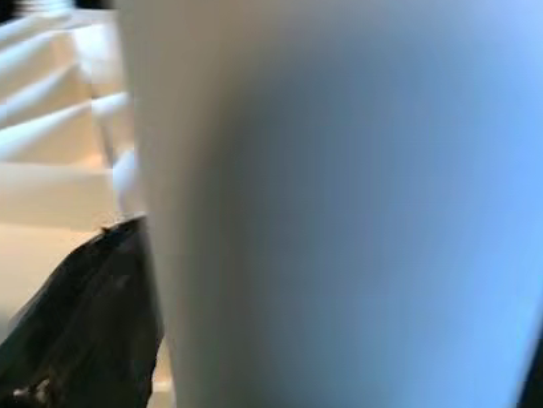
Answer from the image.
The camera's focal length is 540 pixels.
The spot at pixel 376,44 — depth (centimeters)? It's about 6.2 cm away.
Compute the depth of the spot at pixel 387,92 in camera coordinates. [centimeters] Approximately 6.4 cm.
How far into the scene is the spot at pixel 287,79, counting from the camera (centimeters)? It's 6.0 cm away.
